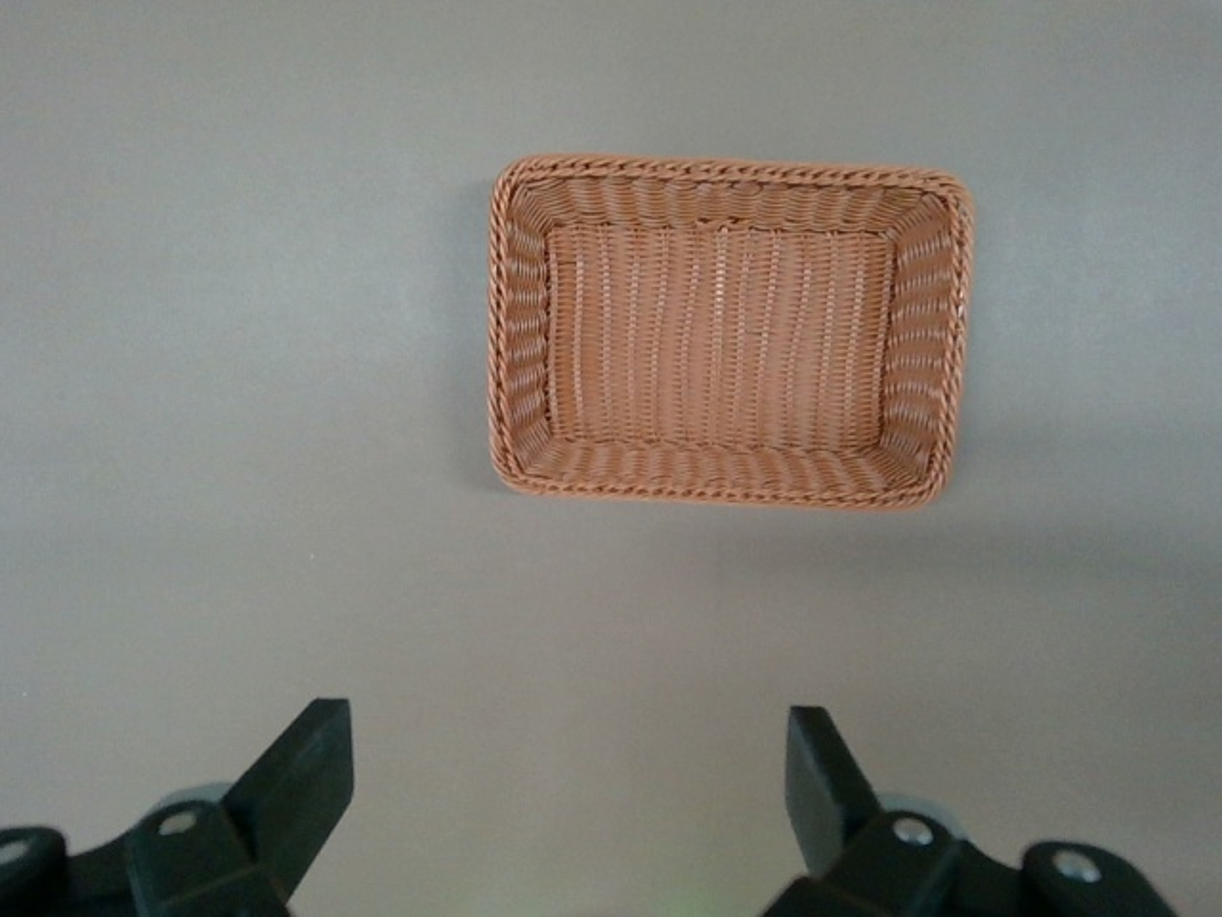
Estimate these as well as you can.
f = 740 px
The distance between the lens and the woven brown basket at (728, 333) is 0.594 m.
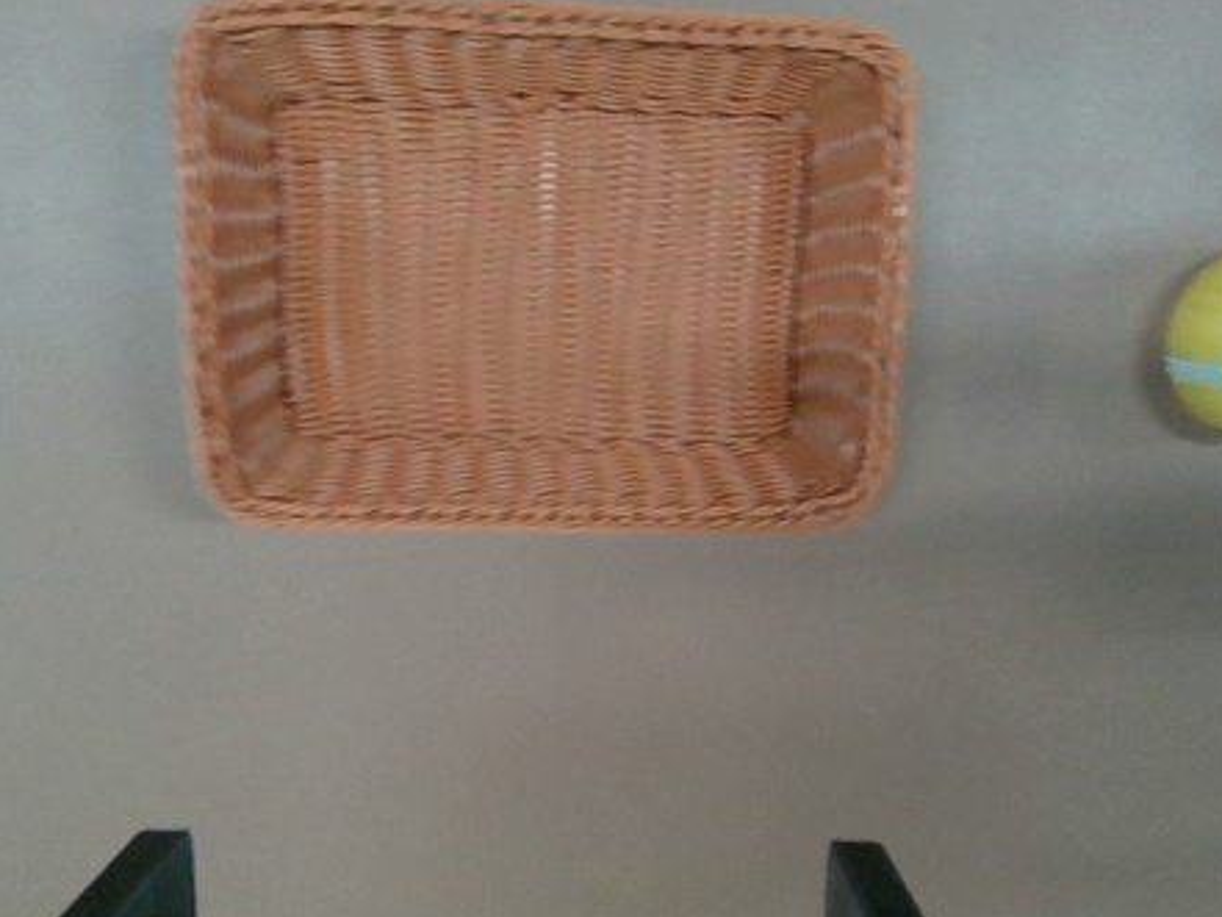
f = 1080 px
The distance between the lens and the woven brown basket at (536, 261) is 0.565 m.
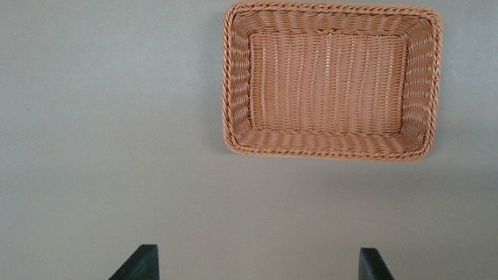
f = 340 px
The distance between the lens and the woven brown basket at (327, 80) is 0.603 m.
